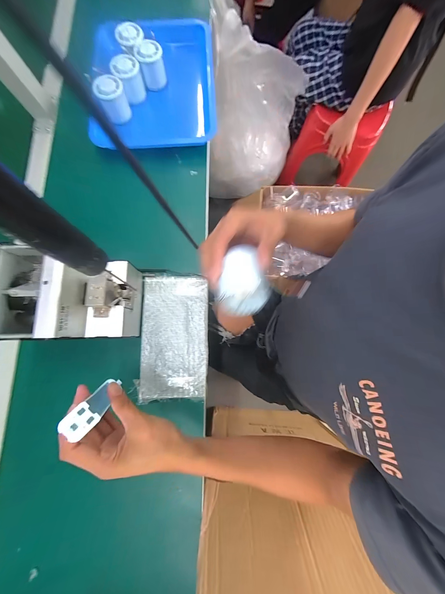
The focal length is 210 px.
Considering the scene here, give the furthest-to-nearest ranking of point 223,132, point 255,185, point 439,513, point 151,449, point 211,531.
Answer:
point 255,185 → point 223,132 → point 211,531 → point 151,449 → point 439,513

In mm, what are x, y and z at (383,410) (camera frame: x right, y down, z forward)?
(150, 106, 199)

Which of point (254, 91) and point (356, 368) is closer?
point (356, 368)

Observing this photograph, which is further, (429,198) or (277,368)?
(277,368)

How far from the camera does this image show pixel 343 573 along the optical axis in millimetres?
289

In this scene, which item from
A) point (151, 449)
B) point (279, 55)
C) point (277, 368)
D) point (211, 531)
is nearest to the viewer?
point (151, 449)

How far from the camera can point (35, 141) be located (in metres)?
0.491

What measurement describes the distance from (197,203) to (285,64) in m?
0.569

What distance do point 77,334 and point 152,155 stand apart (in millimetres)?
413

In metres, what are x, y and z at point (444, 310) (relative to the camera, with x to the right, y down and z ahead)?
(0.171, 0.010, 0.164)

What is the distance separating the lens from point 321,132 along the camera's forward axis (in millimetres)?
824

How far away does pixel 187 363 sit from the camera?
0.392 meters

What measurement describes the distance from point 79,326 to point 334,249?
0.450 m

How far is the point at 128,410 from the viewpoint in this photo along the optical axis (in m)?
0.266

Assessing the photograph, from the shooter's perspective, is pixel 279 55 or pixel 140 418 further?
pixel 279 55

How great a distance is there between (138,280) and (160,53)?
0.468 meters

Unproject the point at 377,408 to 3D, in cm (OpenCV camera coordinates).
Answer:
(14.8, 10.6, 20.4)

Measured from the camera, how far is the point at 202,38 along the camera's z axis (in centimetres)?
50.0

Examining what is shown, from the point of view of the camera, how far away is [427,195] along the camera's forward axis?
203mm

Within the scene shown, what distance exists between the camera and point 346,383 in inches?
9.51

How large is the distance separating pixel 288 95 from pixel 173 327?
910mm

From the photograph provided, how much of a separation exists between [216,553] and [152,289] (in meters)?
0.425

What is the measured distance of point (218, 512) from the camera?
36.2 centimetres
